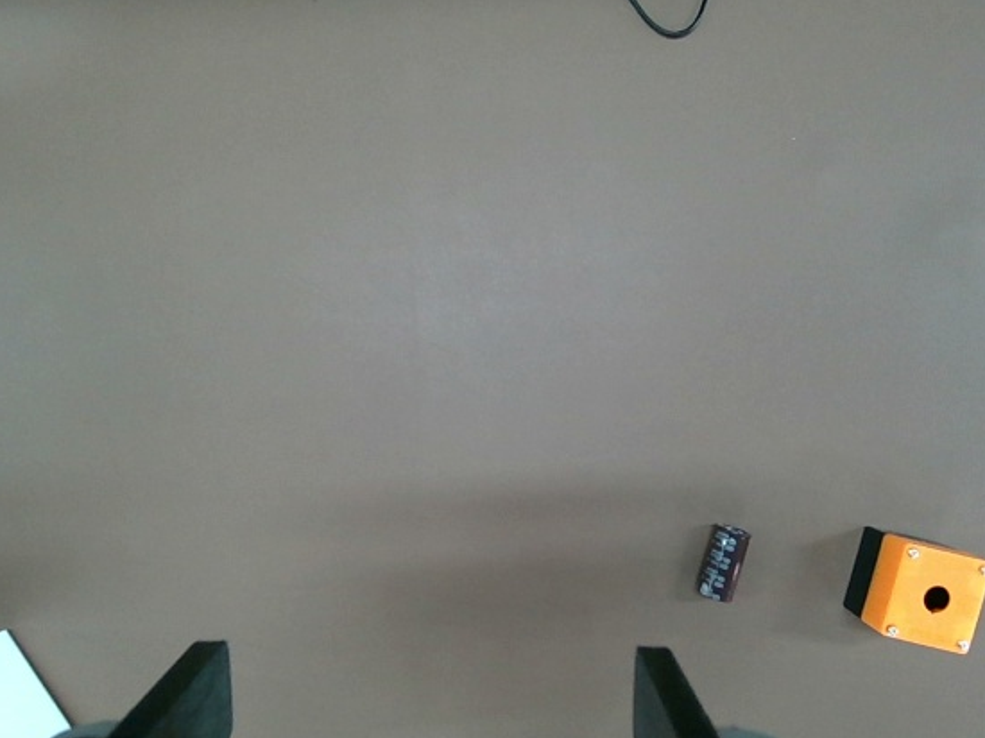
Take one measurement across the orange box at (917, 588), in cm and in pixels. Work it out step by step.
Real size ≈ 8.0 cm
Edge pixels: (903, 639), (930, 542)
Apparent size = sqrt((930 - 903)^2 + (639 - 542)^2) = 101 px
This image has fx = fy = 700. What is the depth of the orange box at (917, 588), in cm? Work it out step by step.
Depth = focal length * real size / apparent size = 700 * 8.0 / 101 = 55.4 cm
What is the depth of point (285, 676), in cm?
62.9
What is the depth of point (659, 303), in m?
0.60
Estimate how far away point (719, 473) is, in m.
0.61
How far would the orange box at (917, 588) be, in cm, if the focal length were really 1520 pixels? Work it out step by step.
Depth = focal length * real size / apparent size = 1520 * 8.0 / 101 = 120.4 cm
